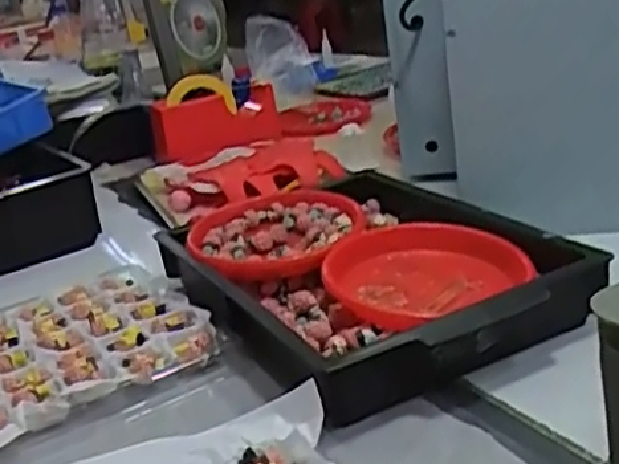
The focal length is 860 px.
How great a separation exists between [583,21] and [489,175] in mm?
198

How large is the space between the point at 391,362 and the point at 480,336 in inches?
3.56

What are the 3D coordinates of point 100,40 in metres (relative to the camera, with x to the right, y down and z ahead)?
(-0.427, -0.391, 1.745)

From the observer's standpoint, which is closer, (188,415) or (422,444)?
(422,444)

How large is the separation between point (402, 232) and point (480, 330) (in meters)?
0.190

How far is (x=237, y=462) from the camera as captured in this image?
0.576 meters

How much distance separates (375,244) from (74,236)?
18.05 inches

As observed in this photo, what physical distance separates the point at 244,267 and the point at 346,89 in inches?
42.22

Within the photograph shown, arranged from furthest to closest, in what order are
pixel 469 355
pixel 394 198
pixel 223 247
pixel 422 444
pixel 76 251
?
pixel 76 251 > pixel 394 198 > pixel 223 247 > pixel 469 355 > pixel 422 444

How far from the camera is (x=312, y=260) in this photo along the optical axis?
0.823 m

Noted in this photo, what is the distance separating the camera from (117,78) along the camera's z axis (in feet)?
5.170

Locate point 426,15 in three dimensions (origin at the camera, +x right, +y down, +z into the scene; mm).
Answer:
(146, -272, 1087)

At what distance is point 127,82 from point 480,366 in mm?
1061

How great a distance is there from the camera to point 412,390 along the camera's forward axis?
2.209 ft

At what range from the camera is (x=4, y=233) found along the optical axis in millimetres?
1053

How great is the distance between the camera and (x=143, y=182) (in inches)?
52.38

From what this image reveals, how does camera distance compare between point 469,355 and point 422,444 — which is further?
point 469,355

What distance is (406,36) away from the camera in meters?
1.100

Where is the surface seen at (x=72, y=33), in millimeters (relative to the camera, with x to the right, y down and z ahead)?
(-516, -431, 1855)

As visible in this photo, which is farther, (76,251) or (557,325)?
(76,251)

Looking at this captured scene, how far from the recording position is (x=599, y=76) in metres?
0.982

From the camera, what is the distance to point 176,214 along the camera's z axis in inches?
47.01

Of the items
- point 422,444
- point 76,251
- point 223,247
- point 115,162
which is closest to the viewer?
point 422,444
